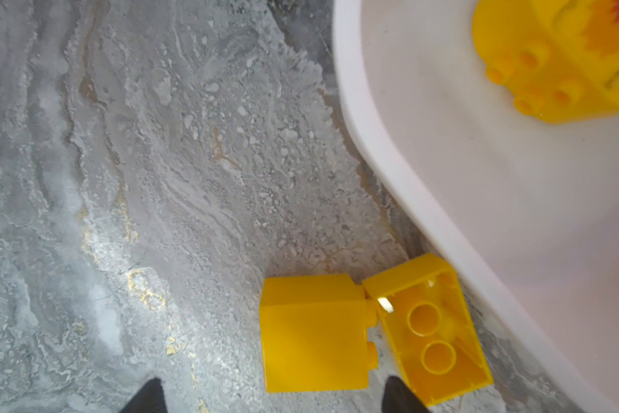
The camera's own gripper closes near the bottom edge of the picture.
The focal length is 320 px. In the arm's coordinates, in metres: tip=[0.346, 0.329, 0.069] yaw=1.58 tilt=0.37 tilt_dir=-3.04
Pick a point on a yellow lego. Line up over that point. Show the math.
Yellow lego: at (316, 311)
Where the gripper would land: (269, 356)
Error right in the picture ~ 0.017 m
Error up in the picture ~ 0.017 m
Picture right, in the arm's axes = (cos(yaw), sin(yaw)) = (cos(1.58), sin(1.58)) = (-0.009, 1.000)
Picture up, in the arm's axes = (-sin(yaw), cos(yaw)) = (-1.000, -0.009)
Move = error right * picture right + error up * picture up = 0.017 * (-0.009, 1.000) + 0.017 * (-1.000, -0.009) = (-0.017, 0.017) m
Target = tip + move = (0.346, 0.329) + (-0.017, 0.017) = (0.329, 0.346) m
Distance to move = sqrt((-0.017)**2 + 0.017**2) = 0.024 m
Lined up already (within 0.02 m)? 0.024 >= 0.02, so no
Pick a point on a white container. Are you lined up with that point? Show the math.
White container: at (569, 216)
Where the gripper would land: (269, 356)
Error right in the picture ~ 0.126 m
Error up in the picture ~ 0.047 m
Picture right, in the arm's axes = (cos(yaw), sin(yaw)) = (cos(1.58), sin(1.58)) = (-0.009, 1.000)
Picture up, in the arm's axes = (-sin(yaw), cos(yaw)) = (-1.000, -0.009)
Move = error right * picture right + error up * picture up = 0.126 * (-0.009, 1.000) + 0.047 * (-1.000, -0.009) = (-0.048, 0.126) m
Target = tip + move = (0.346, 0.329) + (-0.048, 0.126) = (0.298, 0.455) m
Distance to move = sqrt((-0.048)**2 + 0.126**2) = 0.135 m
Lined up (within 0.02 m)? 0.135 >= 0.02, so no
